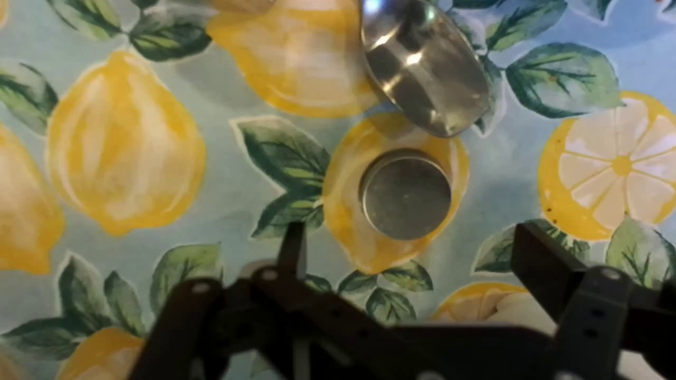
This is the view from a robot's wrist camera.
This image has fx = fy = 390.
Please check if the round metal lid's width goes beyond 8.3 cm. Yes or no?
No
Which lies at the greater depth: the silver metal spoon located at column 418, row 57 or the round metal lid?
The round metal lid
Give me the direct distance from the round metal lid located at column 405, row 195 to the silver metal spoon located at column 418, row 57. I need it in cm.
Approx. 6 cm
